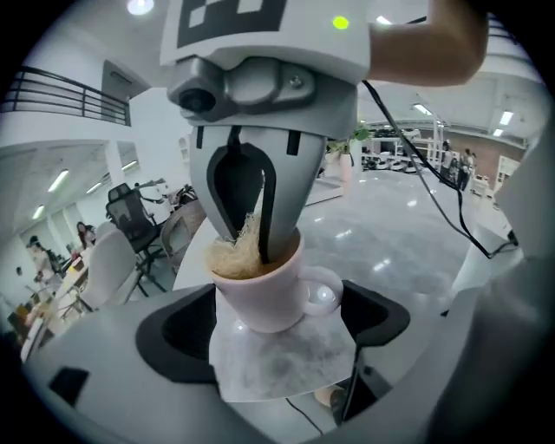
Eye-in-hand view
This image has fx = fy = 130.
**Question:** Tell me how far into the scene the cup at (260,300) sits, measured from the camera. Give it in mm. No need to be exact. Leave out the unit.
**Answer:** 80

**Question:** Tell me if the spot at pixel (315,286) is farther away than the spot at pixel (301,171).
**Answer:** Yes

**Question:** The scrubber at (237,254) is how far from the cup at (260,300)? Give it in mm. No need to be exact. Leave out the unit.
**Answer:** 40

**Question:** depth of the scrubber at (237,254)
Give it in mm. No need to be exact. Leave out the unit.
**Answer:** 101

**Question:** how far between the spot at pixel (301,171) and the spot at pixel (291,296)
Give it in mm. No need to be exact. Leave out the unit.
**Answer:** 90

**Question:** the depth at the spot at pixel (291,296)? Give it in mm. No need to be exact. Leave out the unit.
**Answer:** 91

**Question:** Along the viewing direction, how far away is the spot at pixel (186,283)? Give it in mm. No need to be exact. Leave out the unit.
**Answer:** 181

